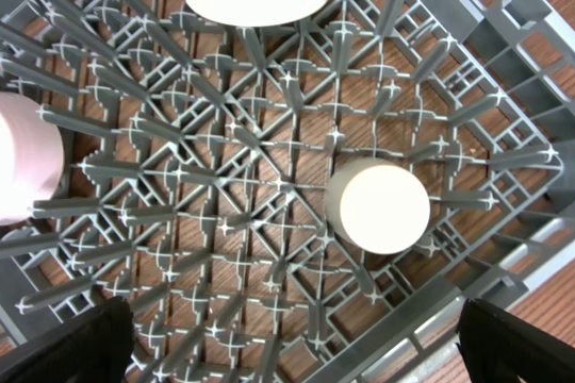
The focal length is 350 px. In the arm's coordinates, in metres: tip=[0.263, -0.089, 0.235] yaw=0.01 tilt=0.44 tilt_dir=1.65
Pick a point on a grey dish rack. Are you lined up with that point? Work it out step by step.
Grey dish rack: at (565, 137)
Going straight down, the gripper lands at: (305, 229)
Error right in the picture ≈ 0.229 m
Error up in the picture ≈ 0.085 m
Picture right, in the arm's axes = (cos(yaw), sin(yaw)) = (cos(0.01), sin(0.01)) = (1.000, 0.010)
Picture up, in the arm's axes = (-sin(yaw), cos(yaw)) = (-0.010, 1.000)
Move = error right · picture right + error up · picture up = 0.229 · (1.000, 0.010) + 0.085 · (-0.010, 1.000) = (0.228, 0.087) m
New position = tip + move = (0.263, -0.089) + (0.228, 0.087) = (0.491, -0.002) m
Distance to move = √(0.228² + 0.087²) = 0.244 m
Lined up (within 0.02 m)? 0.244 ≥ 0.02, so no
